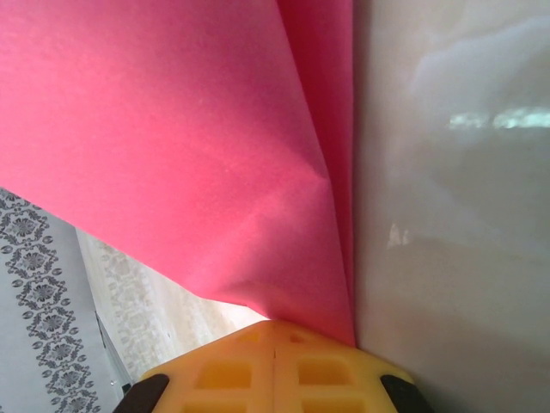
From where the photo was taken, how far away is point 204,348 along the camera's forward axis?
0.074 meters

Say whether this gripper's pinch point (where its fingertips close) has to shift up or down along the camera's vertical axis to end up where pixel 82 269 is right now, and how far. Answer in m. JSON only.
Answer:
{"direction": "down", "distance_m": 0.068}

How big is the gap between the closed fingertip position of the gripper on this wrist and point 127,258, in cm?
20.5

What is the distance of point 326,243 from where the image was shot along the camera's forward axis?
0.233 ft

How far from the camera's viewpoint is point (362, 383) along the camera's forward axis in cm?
6.1

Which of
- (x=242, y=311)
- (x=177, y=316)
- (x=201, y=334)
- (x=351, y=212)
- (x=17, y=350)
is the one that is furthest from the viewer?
(x=17, y=350)

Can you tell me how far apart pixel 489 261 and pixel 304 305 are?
0.043 metres

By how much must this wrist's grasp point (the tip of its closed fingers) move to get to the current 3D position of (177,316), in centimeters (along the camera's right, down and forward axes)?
(-5.5, 2.4, 9.4)

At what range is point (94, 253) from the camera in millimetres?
430

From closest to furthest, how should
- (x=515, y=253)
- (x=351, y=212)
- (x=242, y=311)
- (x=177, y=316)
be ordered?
(x=515, y=253) < (x=351, y=212) < (x=242, y=311) < (x=177, y=316)

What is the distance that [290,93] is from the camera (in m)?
0.063

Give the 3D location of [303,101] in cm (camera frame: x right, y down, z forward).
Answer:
(0.5, -2.0, 6.3)

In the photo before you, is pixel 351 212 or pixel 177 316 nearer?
pixel 351 212

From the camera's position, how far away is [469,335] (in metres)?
0.054

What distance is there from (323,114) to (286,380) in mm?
49

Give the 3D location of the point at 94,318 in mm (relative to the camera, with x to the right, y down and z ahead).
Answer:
(-329, 198, 611)

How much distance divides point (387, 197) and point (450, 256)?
14 mm

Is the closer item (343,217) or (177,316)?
(343,217)

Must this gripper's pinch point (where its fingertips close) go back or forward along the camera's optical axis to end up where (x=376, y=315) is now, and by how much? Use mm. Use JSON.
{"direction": "back", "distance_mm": 24}

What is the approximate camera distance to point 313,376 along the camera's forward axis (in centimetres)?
7.1

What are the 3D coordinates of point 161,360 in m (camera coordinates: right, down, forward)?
(-0.084, 0.111, 0.248)

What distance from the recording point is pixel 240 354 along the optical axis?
0.232 ft

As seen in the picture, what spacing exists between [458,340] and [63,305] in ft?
2.204

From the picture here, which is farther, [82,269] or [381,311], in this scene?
[82,269]

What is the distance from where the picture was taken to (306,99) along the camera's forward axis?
0.064m

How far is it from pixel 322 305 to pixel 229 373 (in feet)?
0.082

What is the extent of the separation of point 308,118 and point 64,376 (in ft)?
2.402
